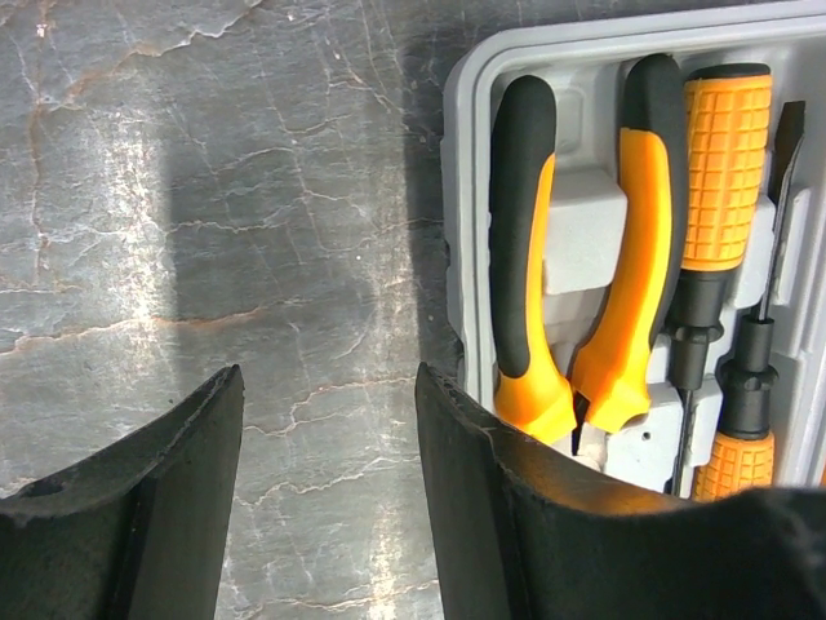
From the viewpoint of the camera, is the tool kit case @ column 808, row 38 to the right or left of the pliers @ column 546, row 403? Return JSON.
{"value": "right"}
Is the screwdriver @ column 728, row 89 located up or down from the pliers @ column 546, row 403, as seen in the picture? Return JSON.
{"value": "up"}
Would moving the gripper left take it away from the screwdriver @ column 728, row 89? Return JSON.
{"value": true}
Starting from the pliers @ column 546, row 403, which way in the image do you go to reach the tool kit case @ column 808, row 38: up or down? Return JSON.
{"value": "up"}
